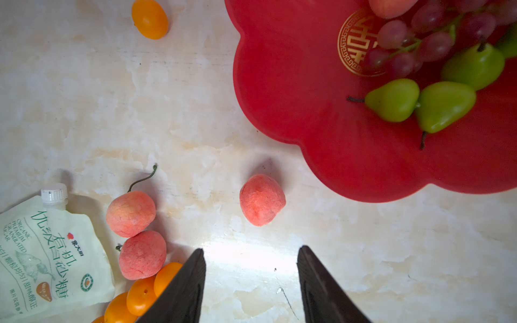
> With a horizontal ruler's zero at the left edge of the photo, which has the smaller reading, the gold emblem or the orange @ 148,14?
The orange
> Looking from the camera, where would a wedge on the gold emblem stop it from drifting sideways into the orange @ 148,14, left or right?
Left
